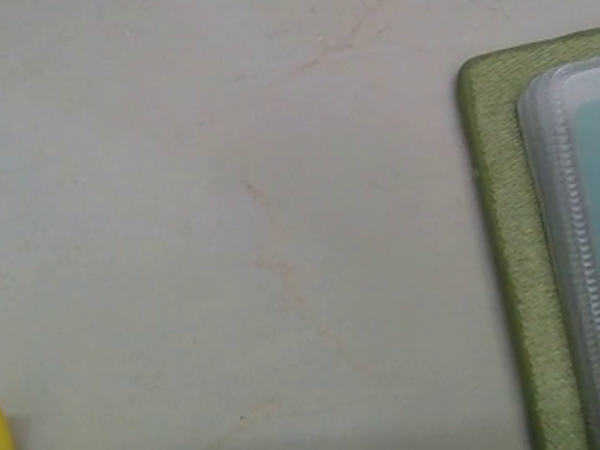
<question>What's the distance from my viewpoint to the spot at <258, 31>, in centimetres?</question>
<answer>I'd estimate 9.8 cm.</answer>
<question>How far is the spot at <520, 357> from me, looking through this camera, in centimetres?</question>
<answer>I'd estimate 10.0 cm.</answer>
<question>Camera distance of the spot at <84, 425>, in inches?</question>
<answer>That's 4.0 in.</answer>
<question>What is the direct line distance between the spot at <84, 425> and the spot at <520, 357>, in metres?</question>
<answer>My estimate is 0.065 m.</answer>
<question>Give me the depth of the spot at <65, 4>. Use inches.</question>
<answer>3.9 in.</answer>
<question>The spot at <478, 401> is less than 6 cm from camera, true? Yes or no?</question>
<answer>No</answer>
